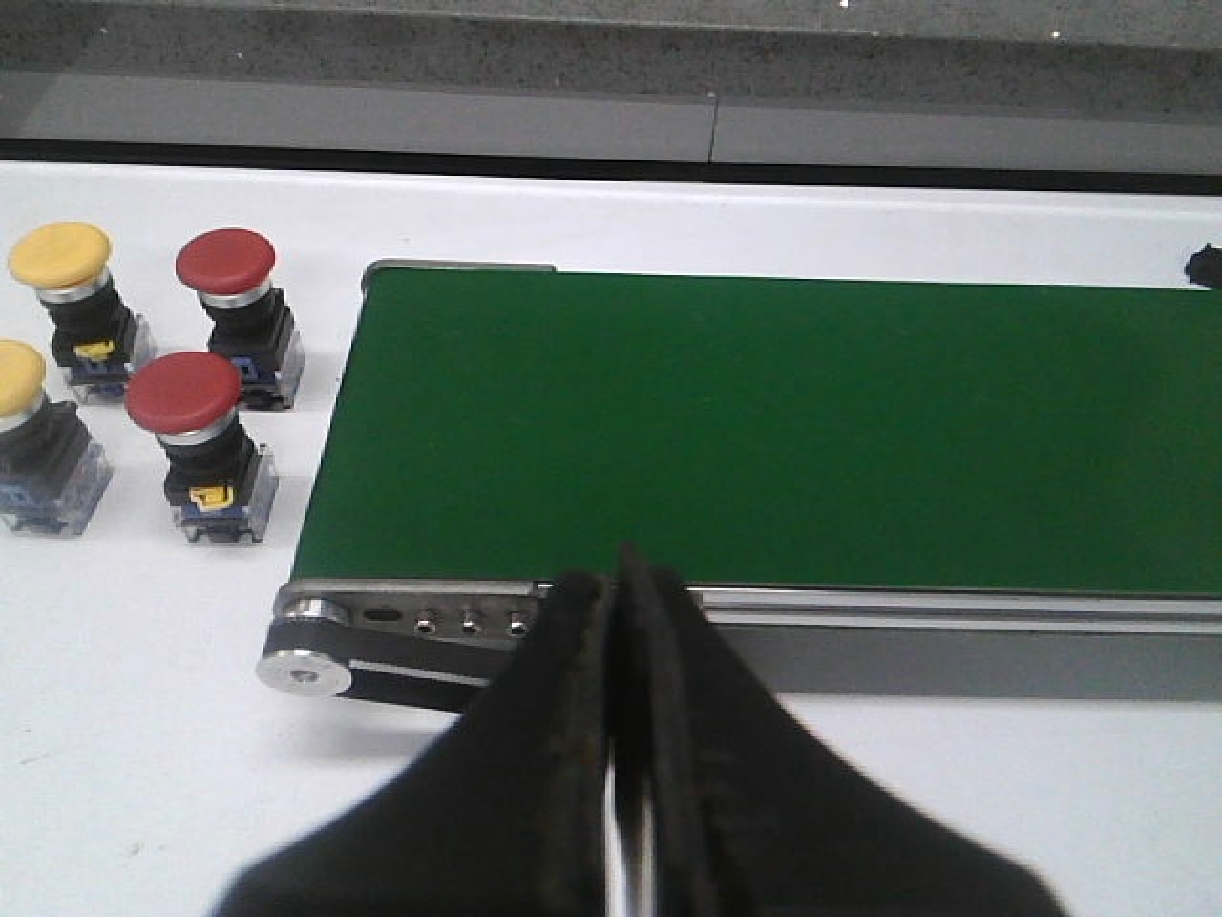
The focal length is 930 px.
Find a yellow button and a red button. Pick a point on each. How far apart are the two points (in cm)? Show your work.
Yellow button: pixel (62, 256), depth ≈ 37.6 cm
Red button: pixel (222, 262), depth ≈ 37.6 cm
Offset in the image plane ≈ 6.3 cm
Depth offset = 37.6 − 37.6 = 0.0 cm
Total distance = √(offset in the image plane² + depth offset²) = √(6.3² + 0.0²) = 6.3 cm
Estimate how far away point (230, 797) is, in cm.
31.0
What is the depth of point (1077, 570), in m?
0.301
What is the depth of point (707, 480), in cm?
32.1
